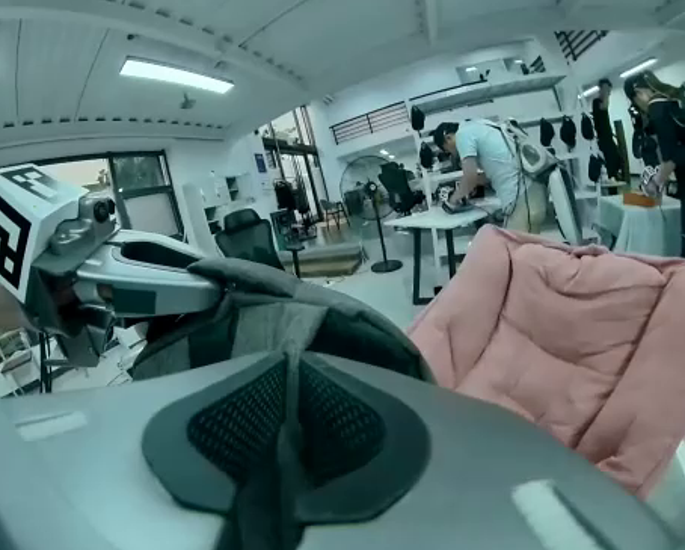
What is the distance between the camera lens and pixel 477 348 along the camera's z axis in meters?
0.599

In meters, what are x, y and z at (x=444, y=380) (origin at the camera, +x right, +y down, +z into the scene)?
(0.285, 0.291, 0.607)

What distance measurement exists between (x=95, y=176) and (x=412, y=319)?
4231 millimetres

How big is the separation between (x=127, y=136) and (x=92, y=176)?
757 millimetres

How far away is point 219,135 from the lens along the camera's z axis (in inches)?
131.63

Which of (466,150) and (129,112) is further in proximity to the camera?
(129,112)

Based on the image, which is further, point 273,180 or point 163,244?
point 273,180

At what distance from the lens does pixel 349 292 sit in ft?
8.357

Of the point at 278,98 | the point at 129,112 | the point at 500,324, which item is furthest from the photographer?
the point at 278,98

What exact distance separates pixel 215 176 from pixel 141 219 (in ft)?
4.434

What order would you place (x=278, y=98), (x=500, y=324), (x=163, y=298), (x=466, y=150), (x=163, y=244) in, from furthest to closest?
(x=278, y=98) > (x=466, y=150) > (x=500, y=324) > (x=163, y=244) > (x=163, y=298)

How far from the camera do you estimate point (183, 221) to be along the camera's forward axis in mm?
3050

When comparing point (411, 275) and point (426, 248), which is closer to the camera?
point (411, 275)

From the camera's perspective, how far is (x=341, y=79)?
2599 mm

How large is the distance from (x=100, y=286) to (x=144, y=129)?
391.7 centimetres

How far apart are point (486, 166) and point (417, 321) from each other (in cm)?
111.6

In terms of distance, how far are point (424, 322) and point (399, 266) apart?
2.363 metres

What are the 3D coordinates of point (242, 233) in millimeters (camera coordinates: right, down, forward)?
(-877, -356, 1843)

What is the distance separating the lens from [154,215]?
8.787ft

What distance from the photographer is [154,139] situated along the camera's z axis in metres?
2.335

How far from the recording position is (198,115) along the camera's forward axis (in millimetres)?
2591

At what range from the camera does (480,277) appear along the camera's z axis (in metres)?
0.611

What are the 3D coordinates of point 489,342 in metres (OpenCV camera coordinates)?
(0.405, 0.190, 0.592)
